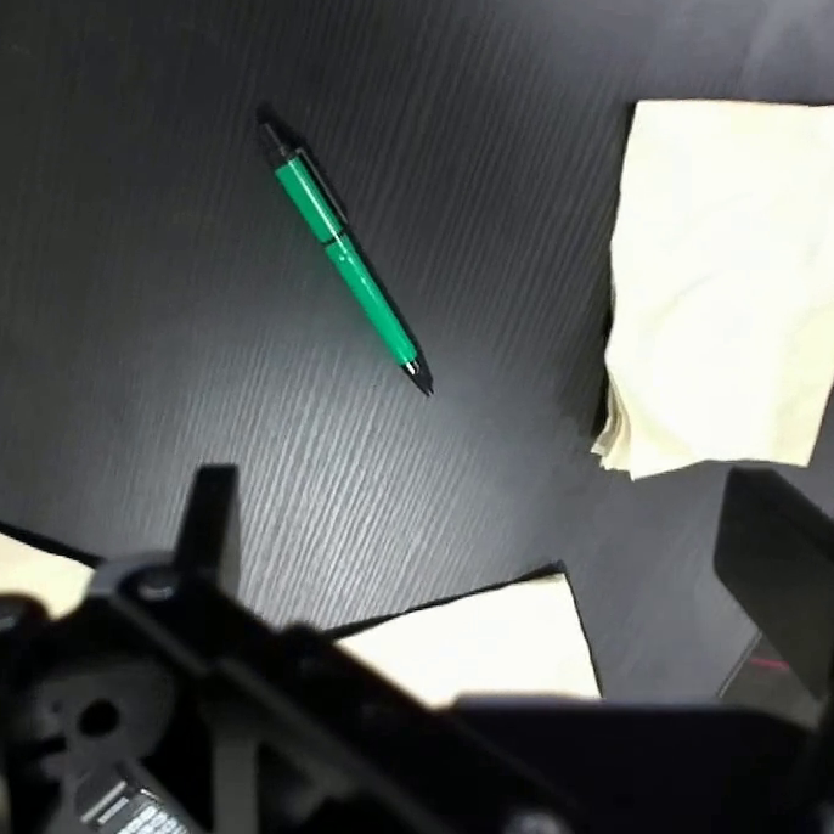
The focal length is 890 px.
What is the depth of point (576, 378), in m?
0.405
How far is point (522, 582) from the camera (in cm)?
45.8
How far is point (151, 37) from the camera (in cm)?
34.0
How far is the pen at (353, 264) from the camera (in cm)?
38.5
